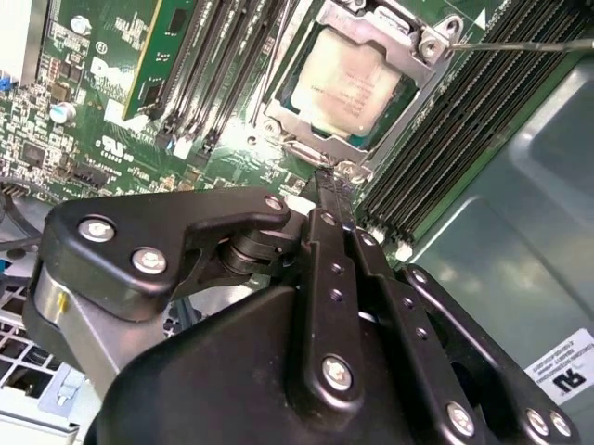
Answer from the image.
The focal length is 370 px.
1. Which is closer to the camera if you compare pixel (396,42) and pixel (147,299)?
pixel (147,299)
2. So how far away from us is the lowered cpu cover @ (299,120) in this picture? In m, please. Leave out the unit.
0.183
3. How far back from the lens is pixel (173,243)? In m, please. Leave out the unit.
0.077
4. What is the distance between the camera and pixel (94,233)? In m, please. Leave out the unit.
0.069
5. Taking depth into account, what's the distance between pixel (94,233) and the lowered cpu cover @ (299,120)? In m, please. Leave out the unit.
0.132
